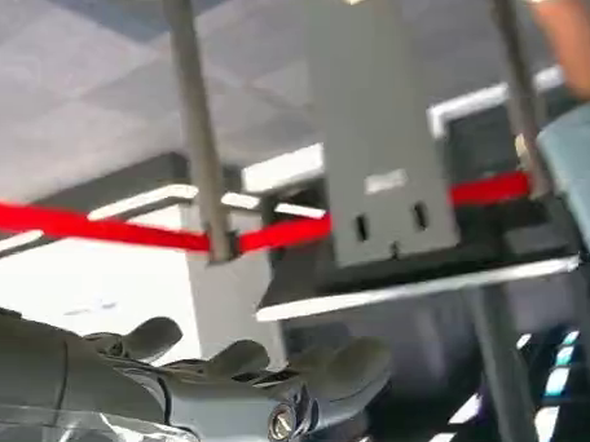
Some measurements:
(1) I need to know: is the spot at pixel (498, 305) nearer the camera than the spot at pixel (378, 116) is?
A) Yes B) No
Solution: B)
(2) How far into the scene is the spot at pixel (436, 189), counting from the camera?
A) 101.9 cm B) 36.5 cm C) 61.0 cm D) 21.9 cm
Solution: A)
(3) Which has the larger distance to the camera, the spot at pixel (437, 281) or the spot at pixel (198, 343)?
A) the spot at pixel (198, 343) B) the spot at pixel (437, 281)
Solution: A)
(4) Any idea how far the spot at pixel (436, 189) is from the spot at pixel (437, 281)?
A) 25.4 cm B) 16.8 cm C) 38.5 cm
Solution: B)
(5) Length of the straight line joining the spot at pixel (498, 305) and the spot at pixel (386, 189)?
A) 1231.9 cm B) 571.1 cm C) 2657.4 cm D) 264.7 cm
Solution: D)
